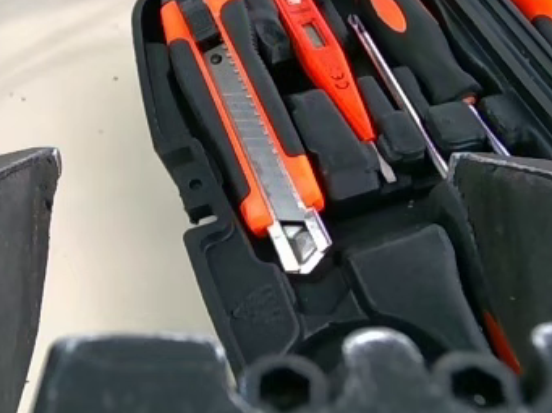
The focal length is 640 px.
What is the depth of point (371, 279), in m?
0.206
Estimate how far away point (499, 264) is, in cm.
8.9
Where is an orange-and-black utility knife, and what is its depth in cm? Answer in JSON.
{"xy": [230, 93], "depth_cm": 25.0}
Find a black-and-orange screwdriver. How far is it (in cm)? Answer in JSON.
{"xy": [407, 31], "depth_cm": 26.9}
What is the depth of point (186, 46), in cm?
26.4
